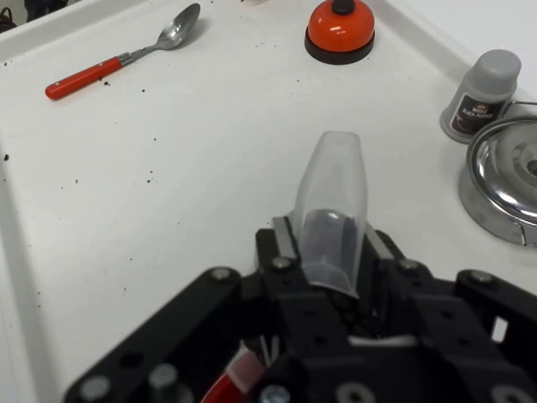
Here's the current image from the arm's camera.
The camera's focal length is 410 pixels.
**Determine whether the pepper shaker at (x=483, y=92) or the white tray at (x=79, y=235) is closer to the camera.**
the pepper shaker

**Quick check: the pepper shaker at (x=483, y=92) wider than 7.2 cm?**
no

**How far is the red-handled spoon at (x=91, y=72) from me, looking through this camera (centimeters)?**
around 44.0 cm

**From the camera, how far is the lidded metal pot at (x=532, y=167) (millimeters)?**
around 292 mm

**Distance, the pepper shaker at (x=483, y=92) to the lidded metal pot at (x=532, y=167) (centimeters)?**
around 6.6 cm

